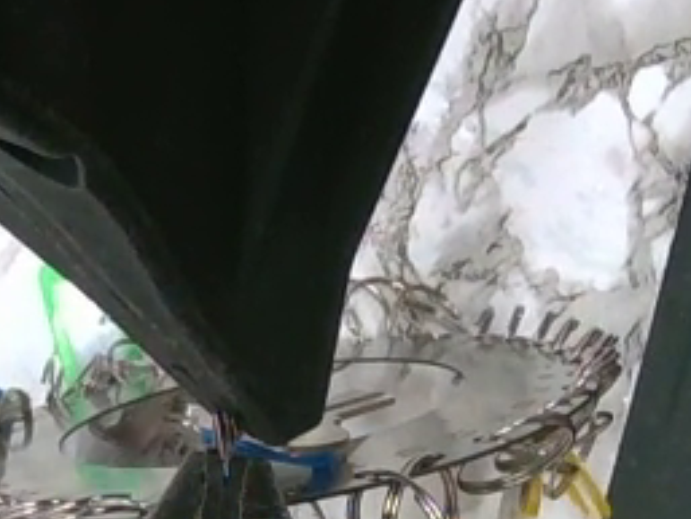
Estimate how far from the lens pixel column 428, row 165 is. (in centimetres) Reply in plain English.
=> Pixel column 428, row 165 lies at roughly 31.0 centimetres from the camera.
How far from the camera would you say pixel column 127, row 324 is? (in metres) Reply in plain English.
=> The z-distance from the camera to pixel column 127, row 324 is 0.136 metres.
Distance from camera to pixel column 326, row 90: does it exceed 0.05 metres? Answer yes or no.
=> yes
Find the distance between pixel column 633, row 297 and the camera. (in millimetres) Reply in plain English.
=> The depth of pixel column 633, row 297 is 295 millimetres.
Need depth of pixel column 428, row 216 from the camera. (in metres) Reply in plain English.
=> The range from the camera to pixel column 428, row 216 is 0.305 metres.
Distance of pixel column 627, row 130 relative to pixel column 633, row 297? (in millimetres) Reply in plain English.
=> A straight line from pixel column 633, row 297 to pixel column 627, row 130 would be 50 millimetres long.
